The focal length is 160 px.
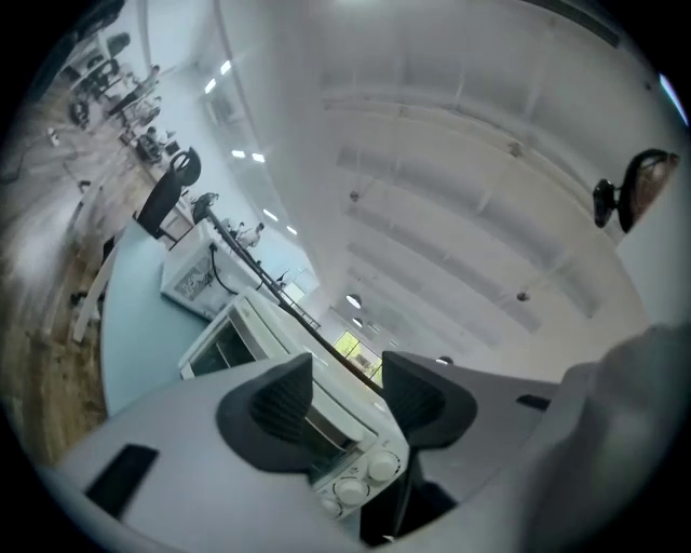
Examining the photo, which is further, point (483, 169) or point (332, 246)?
point (332, 246)

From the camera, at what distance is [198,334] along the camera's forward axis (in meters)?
0.40

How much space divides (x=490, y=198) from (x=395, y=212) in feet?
6.03

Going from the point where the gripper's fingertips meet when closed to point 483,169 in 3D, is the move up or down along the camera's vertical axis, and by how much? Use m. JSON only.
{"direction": "up", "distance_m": 1.434}

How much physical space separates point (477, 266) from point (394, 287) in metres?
2.76

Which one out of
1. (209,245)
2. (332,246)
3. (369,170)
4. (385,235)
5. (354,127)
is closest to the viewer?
(209,245)

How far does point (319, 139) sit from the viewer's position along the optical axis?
2.46 metres

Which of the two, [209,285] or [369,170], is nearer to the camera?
[209,285]

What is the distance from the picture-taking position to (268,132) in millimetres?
1796

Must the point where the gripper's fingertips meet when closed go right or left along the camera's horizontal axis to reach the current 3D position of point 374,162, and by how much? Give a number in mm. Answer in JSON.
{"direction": "right", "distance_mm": 513}

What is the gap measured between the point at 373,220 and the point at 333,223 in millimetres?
1067

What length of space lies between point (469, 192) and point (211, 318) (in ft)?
10.00

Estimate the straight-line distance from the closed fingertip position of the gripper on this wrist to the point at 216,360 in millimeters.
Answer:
369

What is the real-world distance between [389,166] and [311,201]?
5.662ft

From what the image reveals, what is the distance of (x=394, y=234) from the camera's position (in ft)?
12.15

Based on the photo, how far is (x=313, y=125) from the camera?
220.2cm

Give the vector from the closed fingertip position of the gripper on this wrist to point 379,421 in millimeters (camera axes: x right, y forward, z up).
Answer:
(40, 70, -155)

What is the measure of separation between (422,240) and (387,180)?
4.804 feet

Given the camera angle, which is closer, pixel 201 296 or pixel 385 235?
pixel 201 296

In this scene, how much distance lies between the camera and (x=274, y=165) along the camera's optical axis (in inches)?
88.22

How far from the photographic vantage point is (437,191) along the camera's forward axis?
7.417ft

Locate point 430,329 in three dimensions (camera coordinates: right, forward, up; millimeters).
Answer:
(3085, 5376, -2036)

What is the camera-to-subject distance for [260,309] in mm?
277

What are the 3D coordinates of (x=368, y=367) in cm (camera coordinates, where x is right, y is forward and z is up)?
(93.1, 599.0, -377.2)

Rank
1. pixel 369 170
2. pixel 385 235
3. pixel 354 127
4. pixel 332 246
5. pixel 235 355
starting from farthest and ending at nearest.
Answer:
1. pixel 332 246
2. pixel 385 235
3. pixel 369 170
4. pixel 354 127
5. pixel 235 355

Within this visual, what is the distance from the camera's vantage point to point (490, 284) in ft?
8.92

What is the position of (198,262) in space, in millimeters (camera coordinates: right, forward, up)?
(-448, 395, 34)
